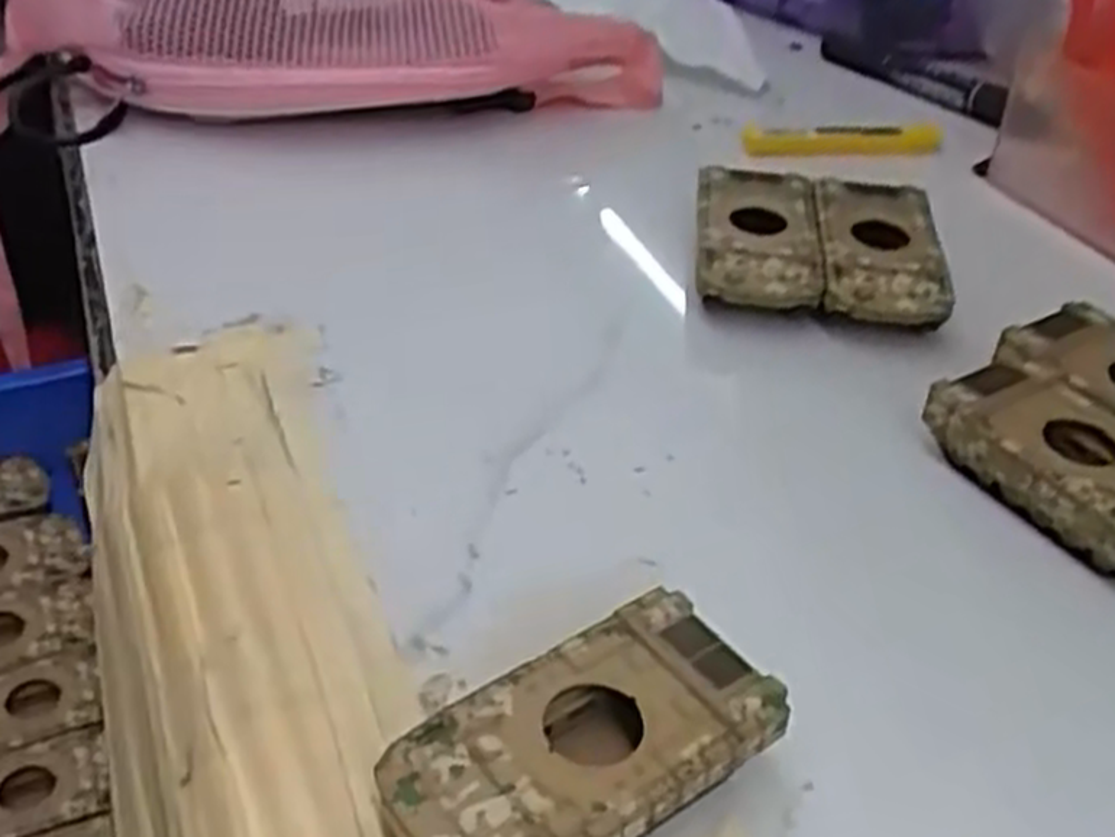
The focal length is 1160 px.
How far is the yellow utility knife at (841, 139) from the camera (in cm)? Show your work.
Opposite edges: (741, 142), (942, 138)
Actual size across the line of sight ≈ 10.4 cm
Apparent size = √((942 − 741)² + (142 − 138)²) = 201 px
Depth = focal length × actual size / apparent size = 1160 × 10.4 / 201 = 60.0 cm
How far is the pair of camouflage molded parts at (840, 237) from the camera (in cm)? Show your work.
Opposite edges: (696, 233), (946, 260)
Actual size across the line of sight ≈ 10.6 cm
Apparent size = √((946 − 696)² + (260 − 233)²) = 251 px
Depth = focal length × actual size / apparent size = 1160 × 10.6 / 251 = 49.0 cm
